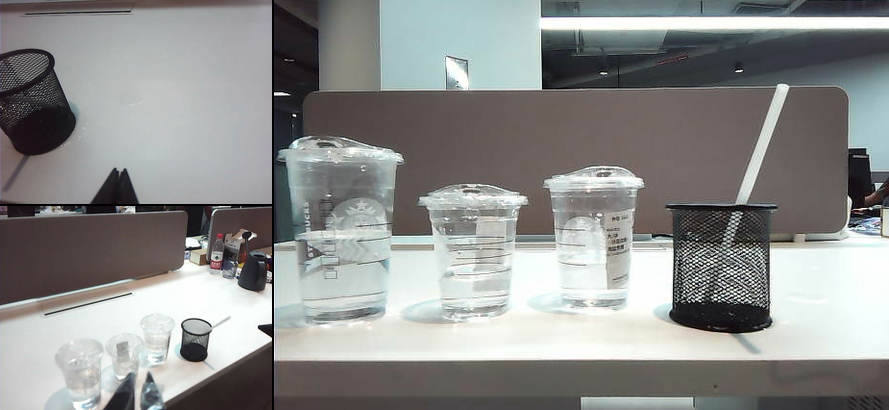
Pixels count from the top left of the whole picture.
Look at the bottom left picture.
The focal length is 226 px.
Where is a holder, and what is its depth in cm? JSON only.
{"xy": [195, 338], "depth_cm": 64.4}
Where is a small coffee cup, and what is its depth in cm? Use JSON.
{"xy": [124, 355], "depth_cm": 53.4}
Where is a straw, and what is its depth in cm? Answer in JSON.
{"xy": [221, 321], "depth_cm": 79.4}
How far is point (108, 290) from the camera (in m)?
1.088
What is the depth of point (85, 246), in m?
0.975
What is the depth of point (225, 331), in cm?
82.0
